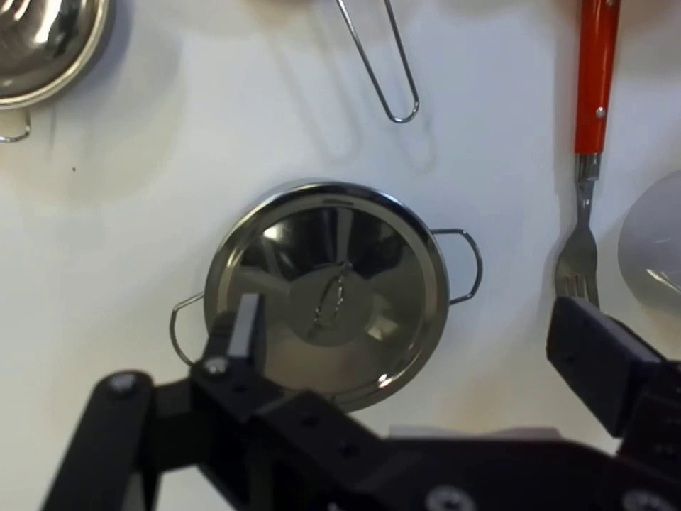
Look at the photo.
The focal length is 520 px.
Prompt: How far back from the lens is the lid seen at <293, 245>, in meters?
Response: 0.219 m

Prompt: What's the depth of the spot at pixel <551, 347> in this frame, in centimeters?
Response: 16.6 cm

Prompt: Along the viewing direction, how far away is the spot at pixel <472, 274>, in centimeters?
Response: 28.7 cm

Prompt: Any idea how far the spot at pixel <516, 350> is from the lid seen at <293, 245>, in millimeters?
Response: 157 mm

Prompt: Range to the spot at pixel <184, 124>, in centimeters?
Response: 24.9 cm

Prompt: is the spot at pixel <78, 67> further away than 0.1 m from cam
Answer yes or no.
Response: yes

